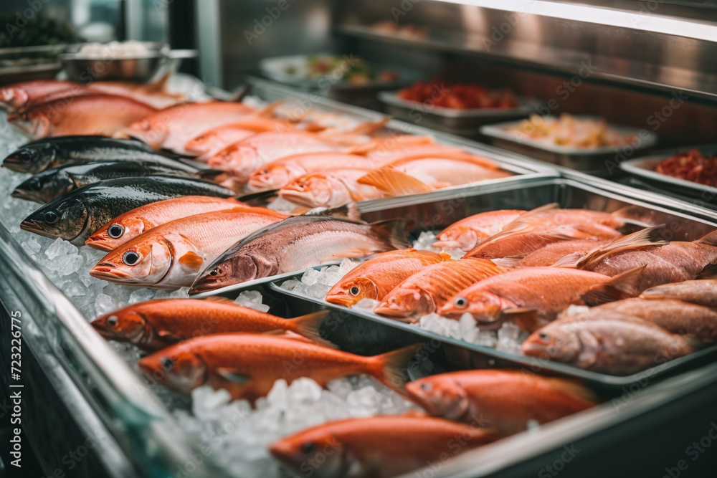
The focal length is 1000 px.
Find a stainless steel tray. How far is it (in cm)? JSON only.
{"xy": [568, 154], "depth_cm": 171.6}
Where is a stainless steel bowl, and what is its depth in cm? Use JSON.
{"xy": [124, 64], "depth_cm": 203.3}
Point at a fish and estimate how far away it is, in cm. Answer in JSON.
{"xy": [264, 365], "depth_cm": 97.7}
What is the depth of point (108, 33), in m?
2.456
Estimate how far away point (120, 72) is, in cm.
204.2
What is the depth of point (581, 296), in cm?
106.1
